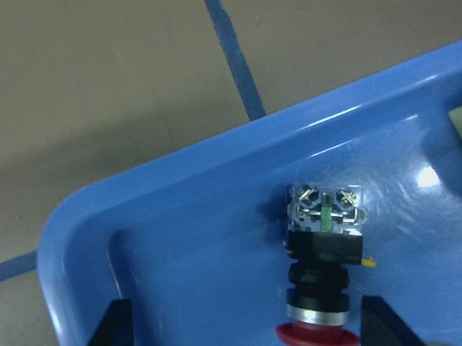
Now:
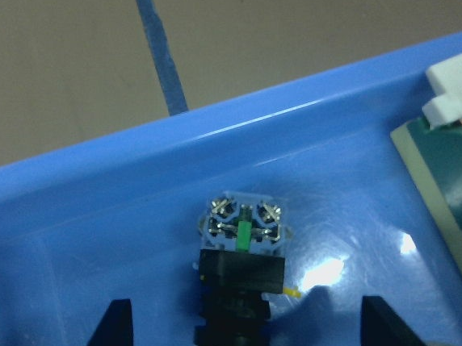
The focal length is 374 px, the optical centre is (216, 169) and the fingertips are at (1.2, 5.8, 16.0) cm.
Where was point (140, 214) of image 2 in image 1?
[230, 198]
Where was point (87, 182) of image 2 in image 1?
[187, 179]
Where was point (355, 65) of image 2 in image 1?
[419, 59]
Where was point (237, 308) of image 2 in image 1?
[321, 277]
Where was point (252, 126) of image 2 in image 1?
[327, 122]
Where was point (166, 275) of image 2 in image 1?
[257, 247]
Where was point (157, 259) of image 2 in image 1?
[248, 234]
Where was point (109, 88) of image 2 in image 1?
[189, 87]
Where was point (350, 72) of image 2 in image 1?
[414, 66]
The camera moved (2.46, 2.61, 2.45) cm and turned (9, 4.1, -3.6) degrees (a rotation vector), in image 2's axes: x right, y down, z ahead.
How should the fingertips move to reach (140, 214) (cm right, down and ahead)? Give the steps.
In image 1: (230, 198)
Lens distortion: small
With the camera's turn undone = (230, 198) rotated by (-9, -4.1, 3.6) degrees = (199, 258)
Disparity in x = 199 − 140 = 59 px
Pixels from centre = 199 − 216 = -17 px
Depth = (focal length × move right − pixels from centre × move ahead) / disparity = (374 × 2.46 − (-17) × 2.45) / 59 = (920.04 − (-41.65)) / 59 = 961.69 / 59 = 16.3 cm
Right of the camera = (x − centre x) × depth / focal length = (140 − 216) × 16.3 / 374 = -3.3 cm
Down from the camera = (y − centre y) × depth / focal length = (214 − 169) × 16.3 / 374 = 2.0 cm
Offset = (right, down, depth) − fingertips = (-3.3, 2.0, 16.3) − (1.2, 5.8, 16.0) = (-4.5, -3.8, 0.3) cm
Between the fingers? no
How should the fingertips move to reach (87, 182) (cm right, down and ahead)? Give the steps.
In image 1: (187, 179)
Lens distortion: small
With the camera's turn undone = (187, 179) rotated by (-9, -4.1, 3.6) degrees = (157, 236)
Disparity in x = 157 − 87 = 70 px
Pixels from centre = 157 − 216 = -59 px
Depth = (focal length × move right − pixels from centre × move ahead) / disparity = (374 × 2.46 − (-59) × 2.45) / 70 = (920.04 − (-144.55)) / 70 = 1064.59 / 70 = 15.2 cm
Right of the camera = (x − centre x) × depth / focal length = (87 − 216) × 15.2 / 374 = -5.2 cm
Down from the camera = (y − centre y) × depth / focal length = (182 − 169) × 15.2 / 374 = 0.5 cm
Offset = (right, down, depth) − fingertips = (-5.2, 0.5, 15.2) − (1.2, 5.8, 16.0) = (-6.4, -5.3, -0.8) cm
Between the fingers? no
